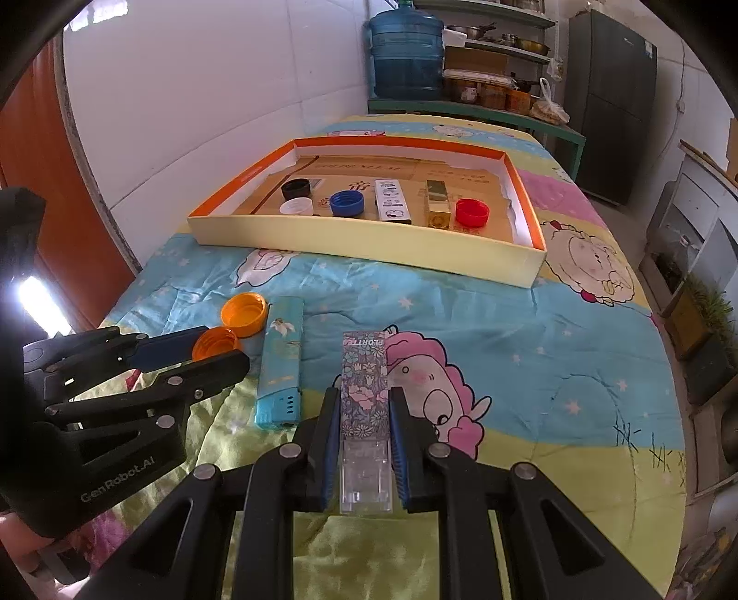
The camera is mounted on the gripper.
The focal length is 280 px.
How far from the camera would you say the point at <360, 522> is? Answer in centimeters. About 9.9 centimeters.
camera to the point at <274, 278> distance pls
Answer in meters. Approximately 0.197 meters.
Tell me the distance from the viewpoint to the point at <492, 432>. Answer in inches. 4.7 inches from the camera.
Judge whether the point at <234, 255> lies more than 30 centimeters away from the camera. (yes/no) no
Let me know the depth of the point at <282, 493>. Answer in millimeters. Close to 62 millimeters.
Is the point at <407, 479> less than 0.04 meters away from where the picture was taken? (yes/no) no
